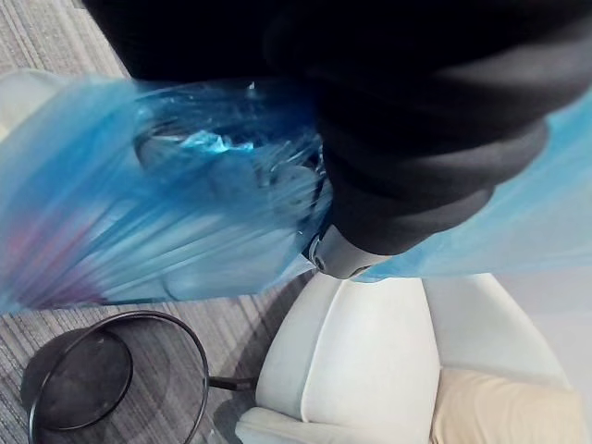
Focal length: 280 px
### Judging from the image, how far is the blue bag at (140,213) from the spot at (144,212)? Report lengths in cm. Digits only.
0.4

### Judging from the image, how far is the spot at (239,196) from the spot at (98,221)? Report lengths in cm. Digits only.
4.7

### Judging from the image, how far is the spot at (229,288) from the spot at (384,319)? Report lengths in cm. Digits only.
60.3

### Judging from the image, how far is the spot at (18,335) from the spot at (363,199)? Report lengths in cm. Digits only.
68.2

### At what distance from the camera does the blue bag at (140,213) appear? Report lengths in cm. Digits only.
9.9

### Give the depth of the spot at (98,221) relative to the camera. Report lengths in cm. Digits only.
9.3

### Let me know the depth of the spot at (144,212). Report lengths in cm. Digits only.
10.2

